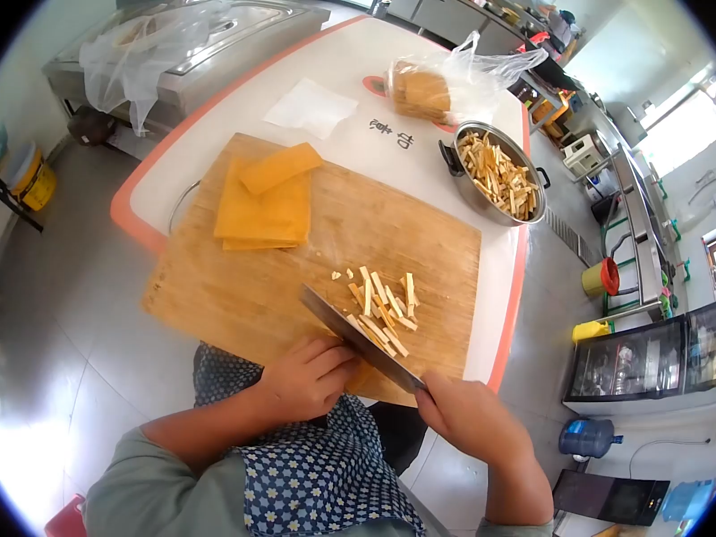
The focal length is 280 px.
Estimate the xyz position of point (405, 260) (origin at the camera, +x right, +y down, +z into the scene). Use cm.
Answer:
(7.4, -1.3, 42.3)

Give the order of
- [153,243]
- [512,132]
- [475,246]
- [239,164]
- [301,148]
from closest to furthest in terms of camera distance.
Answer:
[153,243], [239,164], [301,148], [475,246], [512,132]

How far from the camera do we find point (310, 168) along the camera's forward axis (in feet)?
1.35

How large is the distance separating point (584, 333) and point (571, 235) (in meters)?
0.96

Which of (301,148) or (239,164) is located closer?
(239,164)

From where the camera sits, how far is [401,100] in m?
0.53

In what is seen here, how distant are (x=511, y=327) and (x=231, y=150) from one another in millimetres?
602

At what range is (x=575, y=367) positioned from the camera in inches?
54.30

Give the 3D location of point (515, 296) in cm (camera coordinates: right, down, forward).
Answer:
(32.3, 5.7, 49.9)

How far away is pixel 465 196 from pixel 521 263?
192mm

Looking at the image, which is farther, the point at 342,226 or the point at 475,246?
the point at 475,246

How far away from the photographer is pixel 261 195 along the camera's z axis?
0.37 metres

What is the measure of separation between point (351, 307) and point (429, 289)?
129 millimetres

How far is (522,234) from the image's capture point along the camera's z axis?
0.56 m

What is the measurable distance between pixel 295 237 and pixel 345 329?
5.58 inches

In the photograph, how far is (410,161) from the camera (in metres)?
0.53

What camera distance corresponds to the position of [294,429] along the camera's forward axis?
323 mm

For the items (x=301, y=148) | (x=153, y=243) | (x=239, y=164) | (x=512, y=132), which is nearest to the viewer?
(x=153, y=243)

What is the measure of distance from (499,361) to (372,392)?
270mm

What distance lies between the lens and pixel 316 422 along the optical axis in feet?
1.44

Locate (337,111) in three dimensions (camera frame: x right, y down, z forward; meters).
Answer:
(-0.045, -0.331, 0.511)

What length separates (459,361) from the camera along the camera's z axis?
390mm
